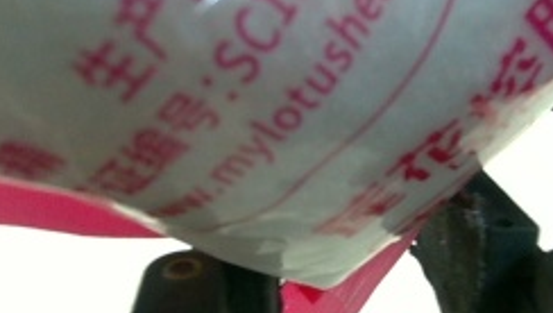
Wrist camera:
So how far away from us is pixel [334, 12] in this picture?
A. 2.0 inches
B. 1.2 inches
A
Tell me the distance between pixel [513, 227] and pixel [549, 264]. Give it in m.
0.008 metres
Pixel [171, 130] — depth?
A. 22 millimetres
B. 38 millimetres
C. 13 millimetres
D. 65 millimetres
D
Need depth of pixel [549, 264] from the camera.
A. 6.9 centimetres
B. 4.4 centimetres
A
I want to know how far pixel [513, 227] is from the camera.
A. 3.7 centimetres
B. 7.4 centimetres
B
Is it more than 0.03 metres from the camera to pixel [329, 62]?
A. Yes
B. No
A
